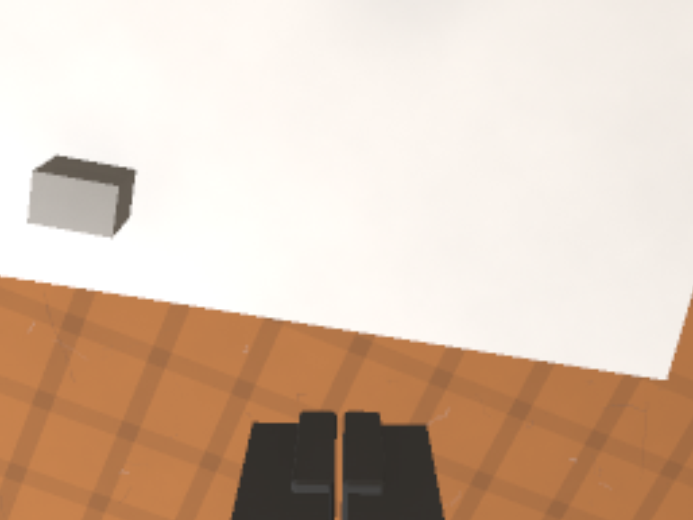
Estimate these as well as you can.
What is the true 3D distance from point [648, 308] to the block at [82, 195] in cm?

Looks like 28.5 cm.

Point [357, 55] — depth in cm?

Maybe 40.2 cm.

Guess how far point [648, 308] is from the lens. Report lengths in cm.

Its depth is about 44.5 cm.

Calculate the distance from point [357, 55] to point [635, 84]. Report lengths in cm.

Close to 13.4 cm.

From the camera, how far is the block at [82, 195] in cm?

I'd say 38.7 cm.

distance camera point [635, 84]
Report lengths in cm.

Estimated at 40.8 cm.

